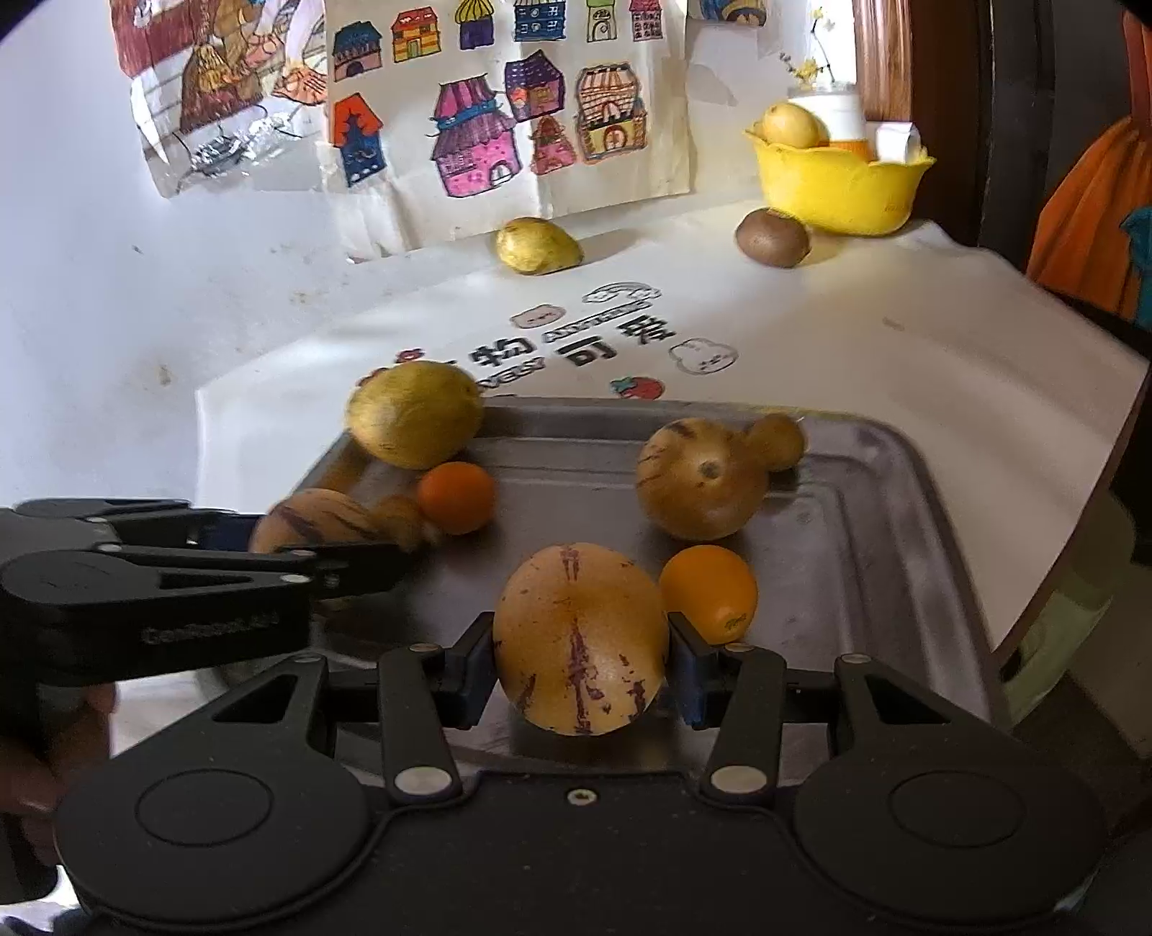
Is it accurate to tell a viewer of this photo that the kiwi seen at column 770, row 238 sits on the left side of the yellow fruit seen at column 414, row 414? No
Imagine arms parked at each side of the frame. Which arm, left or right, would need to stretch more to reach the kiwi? Left
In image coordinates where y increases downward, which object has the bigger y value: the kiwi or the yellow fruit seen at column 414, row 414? The yellow fruit
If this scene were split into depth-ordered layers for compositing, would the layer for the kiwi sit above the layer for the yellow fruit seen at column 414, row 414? No
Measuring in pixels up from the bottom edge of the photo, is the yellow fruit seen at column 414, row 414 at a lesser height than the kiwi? Yes
